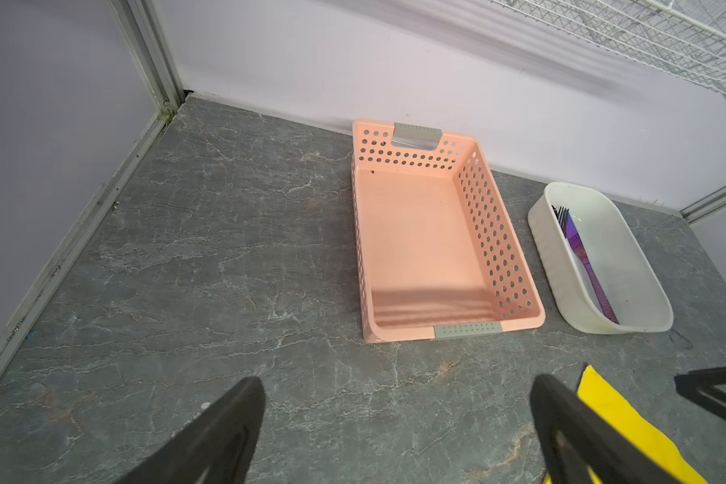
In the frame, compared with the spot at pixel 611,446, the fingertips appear higher.
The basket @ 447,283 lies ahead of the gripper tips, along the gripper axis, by 10.4 inches.
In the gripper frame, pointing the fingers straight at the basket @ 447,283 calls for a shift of 3.3 inches to the right and 5.7 inches down.
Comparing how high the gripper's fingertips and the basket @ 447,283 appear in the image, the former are lower.
